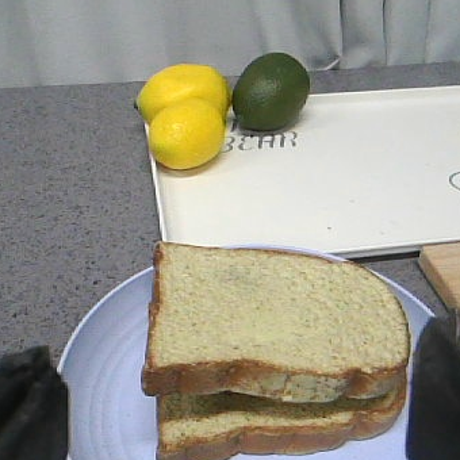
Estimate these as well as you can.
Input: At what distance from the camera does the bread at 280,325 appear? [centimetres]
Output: 34.7 centimetres
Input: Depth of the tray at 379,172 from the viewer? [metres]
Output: 0.587 metres
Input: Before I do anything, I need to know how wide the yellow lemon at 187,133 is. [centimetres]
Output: 6.7 centimetres
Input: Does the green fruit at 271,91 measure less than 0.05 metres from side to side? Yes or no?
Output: no
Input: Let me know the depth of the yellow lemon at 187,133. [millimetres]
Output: 552 millimetres
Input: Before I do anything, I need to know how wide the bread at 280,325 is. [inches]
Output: 5.4 inches
